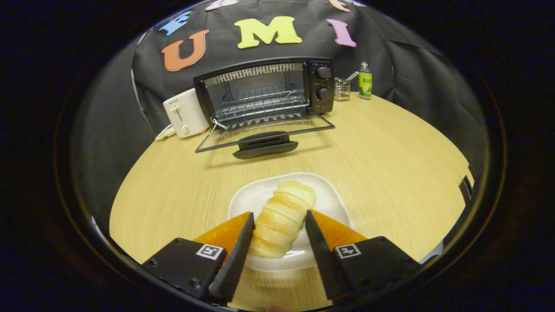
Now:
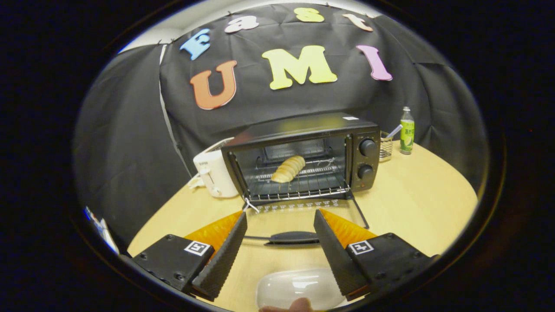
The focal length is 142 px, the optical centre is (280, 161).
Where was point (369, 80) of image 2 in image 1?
[332, 44]
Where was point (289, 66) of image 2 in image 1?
[258, 31]
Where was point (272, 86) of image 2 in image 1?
[240, 45]
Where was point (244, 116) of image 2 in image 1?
hidden
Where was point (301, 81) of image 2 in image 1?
[268, 42]
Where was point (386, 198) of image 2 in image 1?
[347, 121]
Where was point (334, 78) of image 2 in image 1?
[299, 40]
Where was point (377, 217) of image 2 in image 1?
[341, 131]
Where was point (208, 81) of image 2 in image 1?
[179, 48]
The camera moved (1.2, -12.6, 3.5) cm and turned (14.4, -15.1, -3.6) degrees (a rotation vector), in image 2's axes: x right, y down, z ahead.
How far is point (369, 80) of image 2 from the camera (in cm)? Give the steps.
Match in image 1: (332, 44)
Lens distortion: too large to triangulate
Estimated depth ~ 52.0 cm
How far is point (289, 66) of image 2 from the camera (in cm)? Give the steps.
Match in image 1: (258, 31)
Lens distortion: too large to triangulate
Estimated depth ~ 56.6 cm
